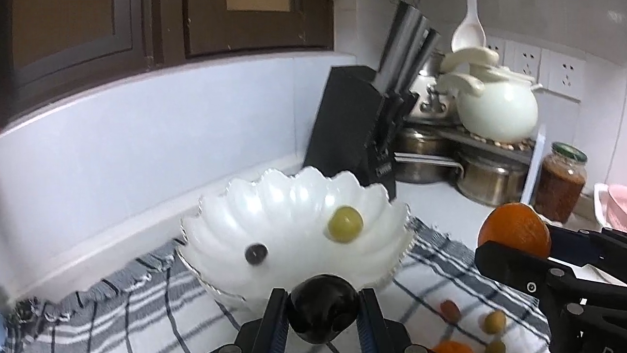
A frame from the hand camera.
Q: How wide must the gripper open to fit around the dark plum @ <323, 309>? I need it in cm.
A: 2.8 cm
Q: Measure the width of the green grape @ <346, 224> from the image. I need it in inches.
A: 1.7 in
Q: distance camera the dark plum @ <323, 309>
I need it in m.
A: 0.106 m
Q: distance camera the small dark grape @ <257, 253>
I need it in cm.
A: 36.4 cm
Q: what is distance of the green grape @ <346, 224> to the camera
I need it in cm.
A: 38.9 cm
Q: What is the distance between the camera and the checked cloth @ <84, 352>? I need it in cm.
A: 23.7 cm
